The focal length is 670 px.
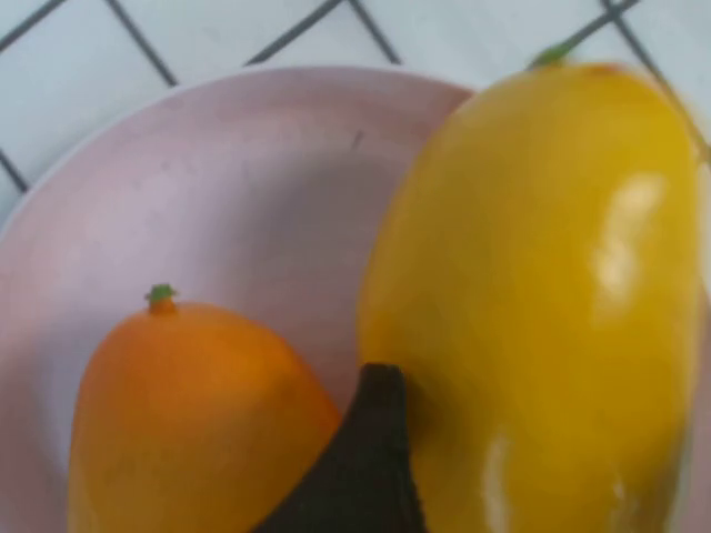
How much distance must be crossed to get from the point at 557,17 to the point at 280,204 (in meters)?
0.082

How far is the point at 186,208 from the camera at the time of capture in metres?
0.175

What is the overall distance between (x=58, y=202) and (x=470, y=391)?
121mm

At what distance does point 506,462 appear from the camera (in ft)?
0.320

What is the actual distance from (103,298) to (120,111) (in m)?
0.050

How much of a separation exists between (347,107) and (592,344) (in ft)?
0.310

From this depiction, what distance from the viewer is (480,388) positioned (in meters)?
0.099

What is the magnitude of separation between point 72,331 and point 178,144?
0.185 ft

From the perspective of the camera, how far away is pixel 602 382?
97 millimetres

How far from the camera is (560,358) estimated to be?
9.7 cm

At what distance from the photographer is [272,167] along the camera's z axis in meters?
0.173

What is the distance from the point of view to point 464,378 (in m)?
0.101

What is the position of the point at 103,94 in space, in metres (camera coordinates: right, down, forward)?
(-0.066, -0.048, 0.180)

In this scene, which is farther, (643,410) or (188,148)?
(188,148)

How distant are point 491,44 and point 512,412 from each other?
0.344 ft

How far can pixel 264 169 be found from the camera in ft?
0.569

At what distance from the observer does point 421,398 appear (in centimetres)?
10.6

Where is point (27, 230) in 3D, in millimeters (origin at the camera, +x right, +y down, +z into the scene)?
(-82, -11, 171)

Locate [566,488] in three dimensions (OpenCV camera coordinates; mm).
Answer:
(31, 31, 98)

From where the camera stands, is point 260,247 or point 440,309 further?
point 260,247

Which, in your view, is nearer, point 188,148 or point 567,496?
point 567,496
